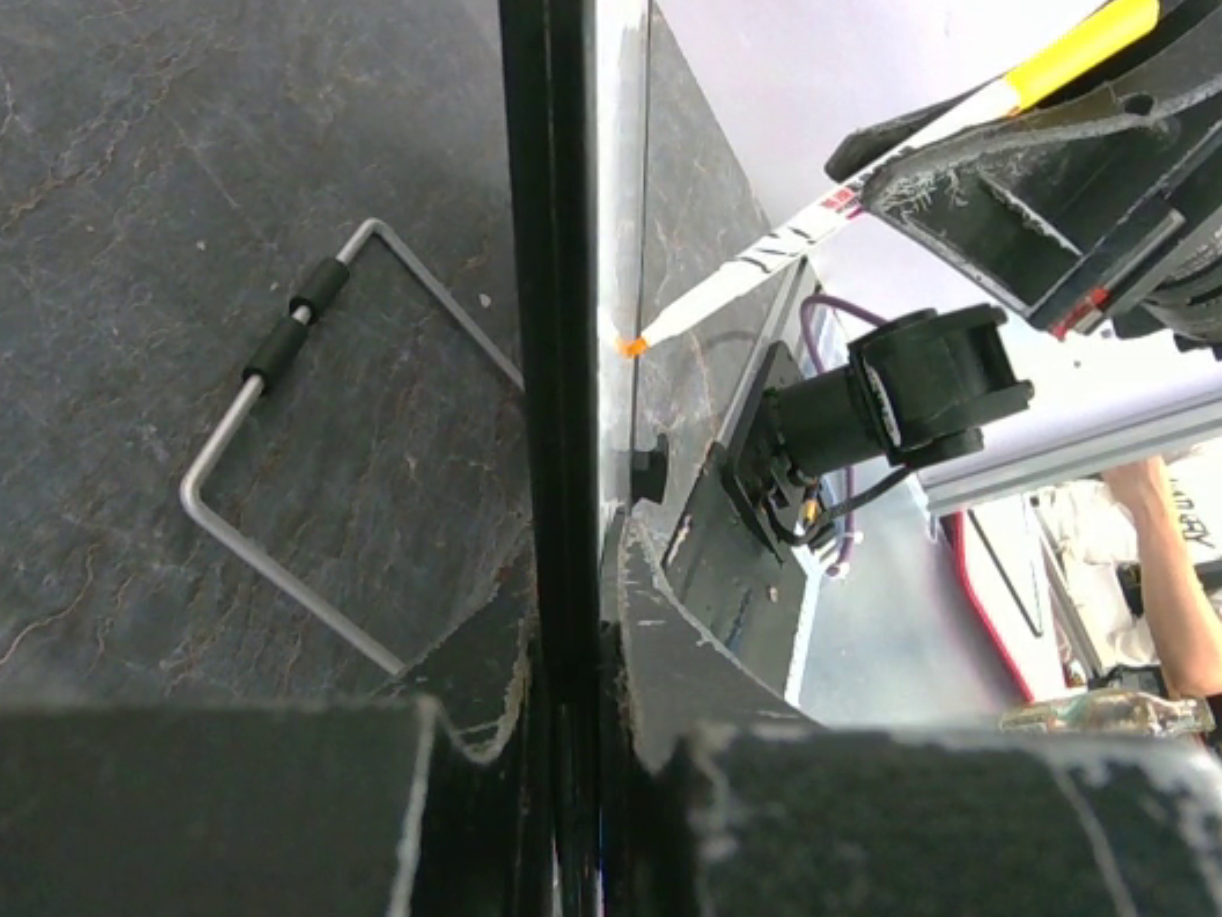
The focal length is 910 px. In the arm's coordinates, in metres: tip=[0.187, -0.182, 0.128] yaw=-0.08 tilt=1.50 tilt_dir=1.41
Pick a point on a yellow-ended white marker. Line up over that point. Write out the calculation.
Yellow-ended white marker: at (1128, 15)
Going straight down, the gripper lands at: (170, 694)
Error right in the picture ~ 0.099 m
Error up in the picture ~ 0.159 m
Picture right, in the arm's axes = (cos(yaw), sin(yaw)) = (cos(-0.08), sin(-0.08)) = (0.997, -0.080)
Picture up, in the arm's axes = (-sin(yaw), cos(yaw)) = (0.080, 0.997)
Move = error right * picture right + error up * picture up = 0.099 * (0.997, -0.080) + 0.159 * (0.080, 0.997) = (0.111, 0.151) m
Goal = tip + move = (0.187, -0.182) + (0.111, 0.151) = (0.298, -0.031) m
Distance to move = sqrt(0.111**2 + 0.151**2) = 0.187 m
Already lined up (within 0.02 m)? 0.187 >= 0.02, so no
